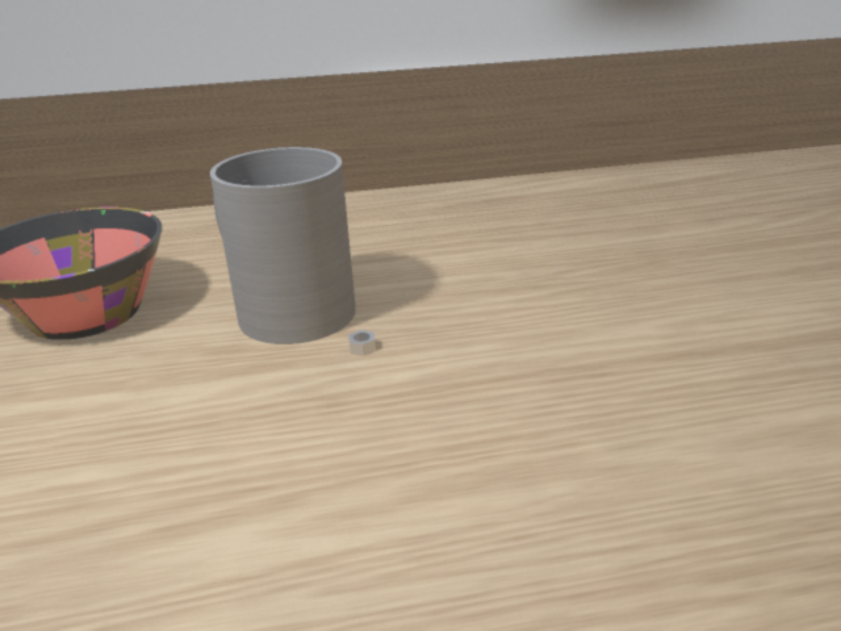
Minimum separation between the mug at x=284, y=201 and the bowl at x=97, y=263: 3.7 cm
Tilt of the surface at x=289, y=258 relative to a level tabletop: 90 degrees
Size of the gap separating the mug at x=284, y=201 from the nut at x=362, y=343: 2.0 cm
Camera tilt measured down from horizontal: 29 degrees
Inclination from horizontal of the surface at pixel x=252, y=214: 90 degrees
